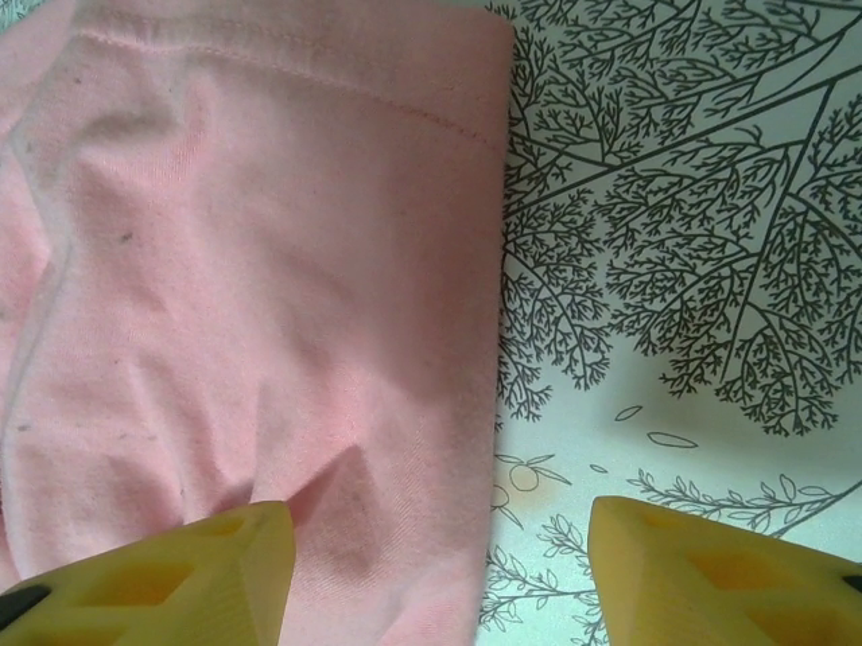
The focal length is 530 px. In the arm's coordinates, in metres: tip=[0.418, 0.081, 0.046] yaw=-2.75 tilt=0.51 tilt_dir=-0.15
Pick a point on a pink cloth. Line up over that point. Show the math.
Pink cloth: pixel (252, 189)
Going straight down, the gripper lands at: (488, 465)
Gap right in the image ≈ -0.053 m
Gap up in the image ≈ 0.061 m
Image right, in the arm's axes = (cos(yaw), sin(yaw)) = (cos(-2.75), sin(-2.75)) = (-0.924, -0.382)
Image up, in the arm's axes = (-sin(yaw), cos(yaw)) = (0.382, -0.924)
Move = gap right × image right + gap up × image up = -0.053 × (-0.924, -0.382) + 0.061 × (0.382, -0.924) = (0.072, -0.036) m
Target = tip + move = (0.418, 0.081) + (0.072, -0.036) = (0.490, 0.045) m
Length of the move = √(0.072² + (-0.036)²) = 0.080 m
Lined up before the move (within 0.02 m)? 0.080 ≥ 0.02, so no
